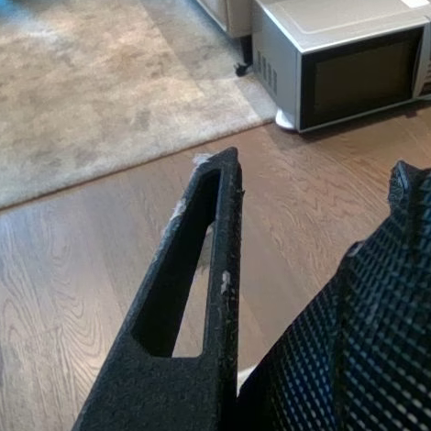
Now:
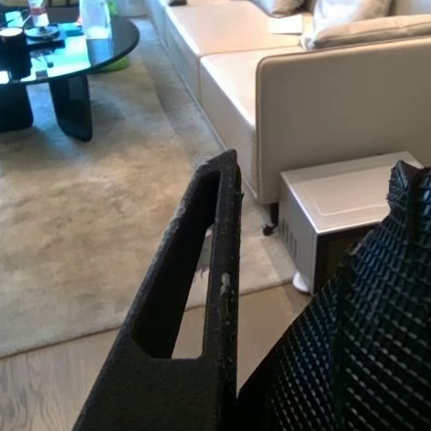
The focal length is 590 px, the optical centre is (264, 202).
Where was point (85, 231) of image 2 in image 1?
[32, 88]
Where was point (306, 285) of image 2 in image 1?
[291, 122]
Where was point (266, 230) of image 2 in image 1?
[239, 70]
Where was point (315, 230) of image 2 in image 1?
[298, 50]
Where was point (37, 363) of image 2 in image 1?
out of view
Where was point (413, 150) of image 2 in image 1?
out of view
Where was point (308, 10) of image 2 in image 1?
out of view
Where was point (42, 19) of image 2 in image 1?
out of view
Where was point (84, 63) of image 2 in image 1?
out of view
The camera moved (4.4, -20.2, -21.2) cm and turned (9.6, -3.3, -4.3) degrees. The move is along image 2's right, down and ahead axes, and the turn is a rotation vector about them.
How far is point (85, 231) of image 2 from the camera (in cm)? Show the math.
Same point in image 1: (32, 88)
Lens distortion: small
Corrected for the turn = (32, 88) rotated by (-9.6, 3.3, 4.3) degrees = (80, 174)
Shift in y = 174 − 231 = -57 px
Pixels from centre = 174 − 202 = -28 px
Depth = (focal length × move down − pixels from centre × move ahead) / shift = (590 × (-20.2) − (-28) × (-21.2)) / (-57) = (-11918 − 593.6) / (-57) = -12511.6 / (-57) = 219.5 cm
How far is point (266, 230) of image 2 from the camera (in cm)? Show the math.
Same point in image 1: (239, 70)
Lens distortion: small
Corrected for the turn = (239, 70) rotated by (-9.6, 3.3, 4.3) degrees = (279, 171)
Shift in y = 171 − 230 = -59 px
Pixels from centre = 171 − 202 = -31 px
Depth = (focal length × move down − pixels from centre × move ahead) / shift = (590 × (-20.2) − (-31) × (-21.2)) / (-59) = (-11918 − 657.2) / (-59) = -12575.2 / (-59) = 213.1 cm
